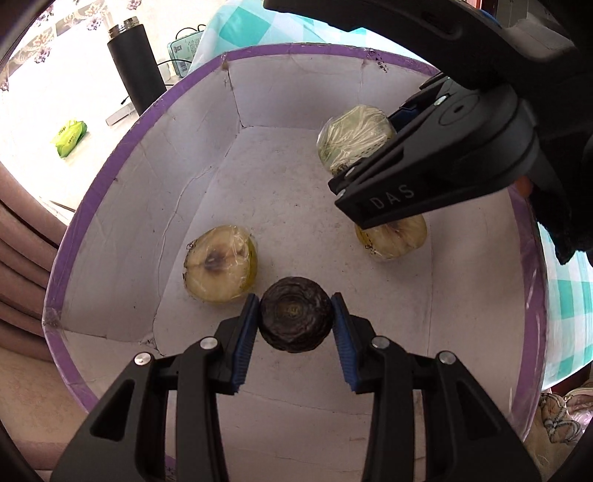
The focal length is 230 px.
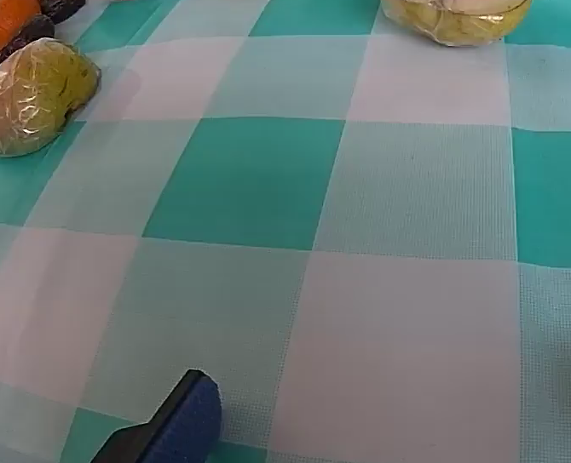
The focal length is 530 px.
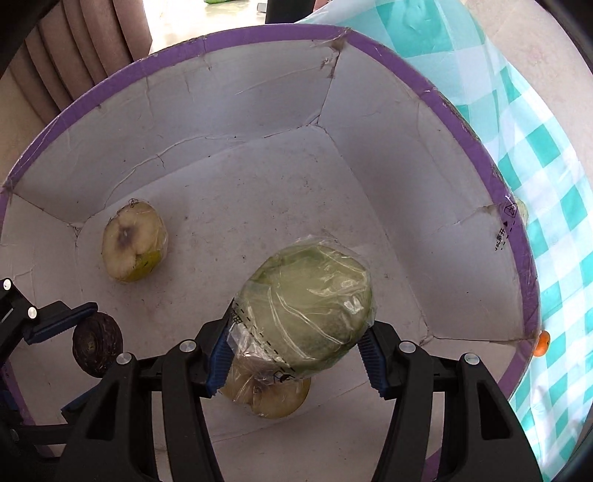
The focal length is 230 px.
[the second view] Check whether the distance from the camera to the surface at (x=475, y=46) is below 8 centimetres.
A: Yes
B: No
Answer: B: No
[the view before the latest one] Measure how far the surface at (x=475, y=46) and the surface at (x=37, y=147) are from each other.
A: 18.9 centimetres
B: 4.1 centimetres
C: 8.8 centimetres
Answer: A: 18.9 centimetres
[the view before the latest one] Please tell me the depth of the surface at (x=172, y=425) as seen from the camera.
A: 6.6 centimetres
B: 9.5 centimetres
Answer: B: 9.5 centimetres
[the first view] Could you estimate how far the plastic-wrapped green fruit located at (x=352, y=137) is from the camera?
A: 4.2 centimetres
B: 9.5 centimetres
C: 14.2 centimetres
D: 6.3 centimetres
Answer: C: 14.2 centimetres
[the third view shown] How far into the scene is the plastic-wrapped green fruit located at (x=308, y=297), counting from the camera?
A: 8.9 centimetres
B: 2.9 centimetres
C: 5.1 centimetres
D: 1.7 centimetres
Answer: A: 8.9 centimetres
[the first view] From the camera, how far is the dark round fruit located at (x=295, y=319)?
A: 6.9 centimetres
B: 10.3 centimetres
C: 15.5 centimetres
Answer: B: 10.3 centimetres
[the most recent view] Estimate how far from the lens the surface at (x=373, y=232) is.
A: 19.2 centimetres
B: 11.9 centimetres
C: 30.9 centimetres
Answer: A: 19.2 centimetres
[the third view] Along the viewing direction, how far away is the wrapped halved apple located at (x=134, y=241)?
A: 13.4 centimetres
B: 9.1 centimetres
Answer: A: 13.4 centimetres
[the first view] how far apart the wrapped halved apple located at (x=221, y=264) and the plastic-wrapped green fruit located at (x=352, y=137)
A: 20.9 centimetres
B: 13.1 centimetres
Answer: B: 13.1 centimetres
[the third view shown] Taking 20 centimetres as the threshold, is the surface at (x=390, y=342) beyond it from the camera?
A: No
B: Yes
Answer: A: No
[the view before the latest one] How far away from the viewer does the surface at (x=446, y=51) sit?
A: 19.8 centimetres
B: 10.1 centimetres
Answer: A: 19.8 centimetres
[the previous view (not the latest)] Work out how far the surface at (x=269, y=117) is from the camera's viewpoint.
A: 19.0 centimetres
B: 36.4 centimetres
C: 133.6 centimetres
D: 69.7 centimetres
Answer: A: 19.0 centimetres
